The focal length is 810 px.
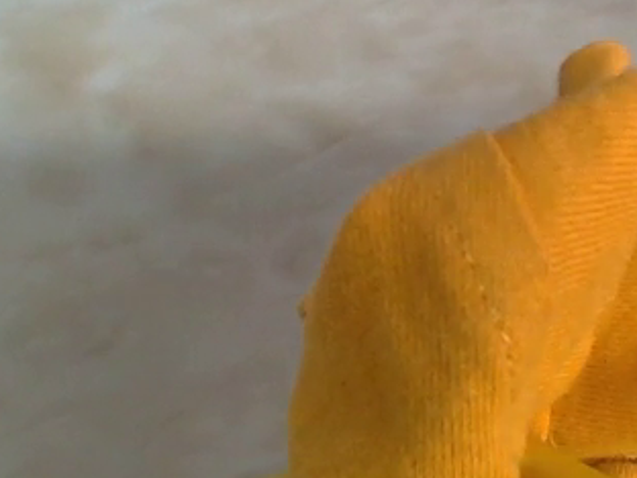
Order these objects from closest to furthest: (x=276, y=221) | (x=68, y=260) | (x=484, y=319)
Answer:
1. (x=484, y=319)
2. (x=68, y=260)
3. (x=276, y=221)

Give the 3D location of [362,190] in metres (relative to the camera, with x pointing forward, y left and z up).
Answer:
(0.388, -0.022, 0.023)

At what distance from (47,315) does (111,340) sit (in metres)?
0.02

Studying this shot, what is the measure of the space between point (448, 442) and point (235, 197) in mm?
303

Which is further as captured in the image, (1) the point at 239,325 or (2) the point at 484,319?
(1) the point at 239,325

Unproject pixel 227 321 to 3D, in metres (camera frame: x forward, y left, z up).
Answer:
(0.323, 0.034, -0.032)

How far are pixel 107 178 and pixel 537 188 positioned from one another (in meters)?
0.30

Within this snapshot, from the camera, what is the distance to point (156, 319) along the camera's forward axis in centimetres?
31.4

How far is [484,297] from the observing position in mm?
64

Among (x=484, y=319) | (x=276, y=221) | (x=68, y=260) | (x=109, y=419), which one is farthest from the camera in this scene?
(x=276, y=221)

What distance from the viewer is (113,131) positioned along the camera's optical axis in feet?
1.18

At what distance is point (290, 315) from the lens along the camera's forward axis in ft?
1.10

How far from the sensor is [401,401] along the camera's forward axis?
0.218 feet

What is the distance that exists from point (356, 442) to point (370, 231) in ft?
0.06

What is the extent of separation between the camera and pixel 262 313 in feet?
1.08

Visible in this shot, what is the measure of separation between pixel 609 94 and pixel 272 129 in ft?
1.07

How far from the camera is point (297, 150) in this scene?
39.0 cm

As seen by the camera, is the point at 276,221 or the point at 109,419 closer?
the point at 109,419

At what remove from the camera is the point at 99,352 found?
299 millimetres

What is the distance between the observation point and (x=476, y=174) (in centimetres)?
6.9

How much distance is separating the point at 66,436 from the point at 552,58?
385 millimetres

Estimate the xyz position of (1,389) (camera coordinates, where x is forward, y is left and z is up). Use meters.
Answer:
(0.282, 0.102, -0.048)

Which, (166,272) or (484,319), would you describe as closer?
(484,319)
